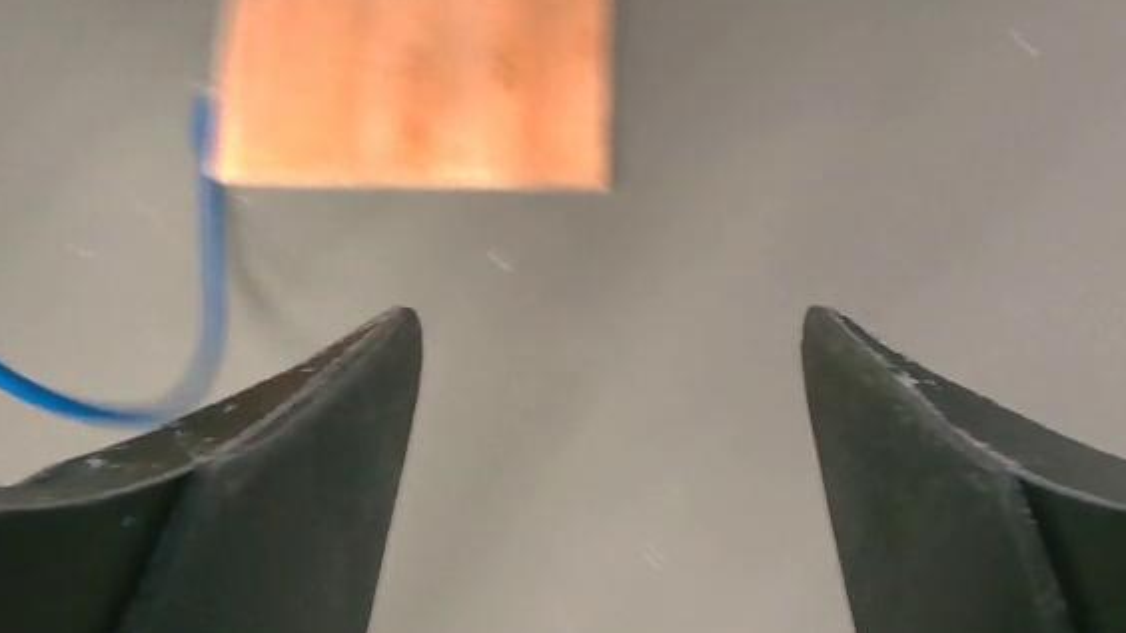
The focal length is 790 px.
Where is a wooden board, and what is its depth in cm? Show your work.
Position in the image: (416, 46)
Endpoints: (222, 35), (609, 35)
Size in pixels = 609 - 222 = 387 px
Physical size ~ 22.7 cm
Depth = focal length * physical size / size in pixels = 790 * 22.7 / 387 = 46.3 cm
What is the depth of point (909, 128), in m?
0.465
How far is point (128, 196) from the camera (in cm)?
44.6
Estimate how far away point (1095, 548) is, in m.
0.057
